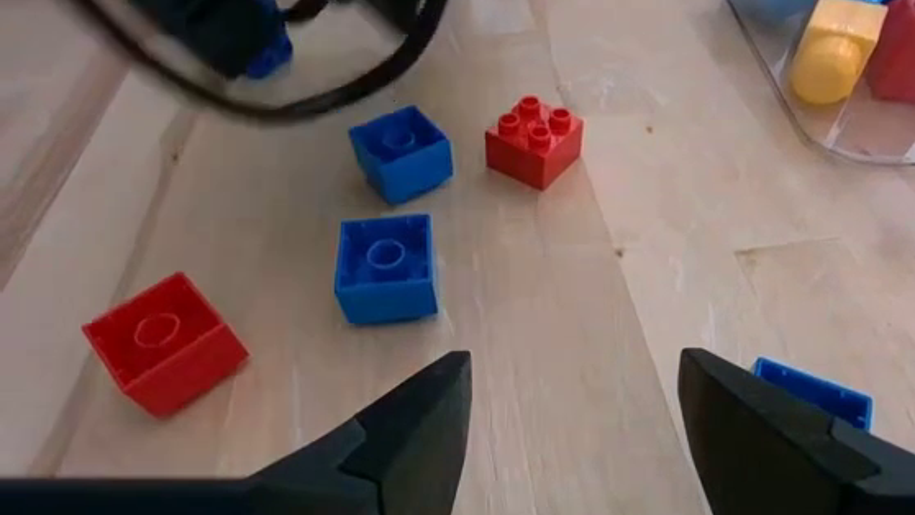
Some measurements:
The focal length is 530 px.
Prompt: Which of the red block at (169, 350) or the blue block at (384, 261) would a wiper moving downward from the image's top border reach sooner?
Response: the blue block

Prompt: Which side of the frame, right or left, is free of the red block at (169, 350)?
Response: right

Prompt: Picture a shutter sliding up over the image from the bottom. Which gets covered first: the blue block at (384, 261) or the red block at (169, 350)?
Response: the red block

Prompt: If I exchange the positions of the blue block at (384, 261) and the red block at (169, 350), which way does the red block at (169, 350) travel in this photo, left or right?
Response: right

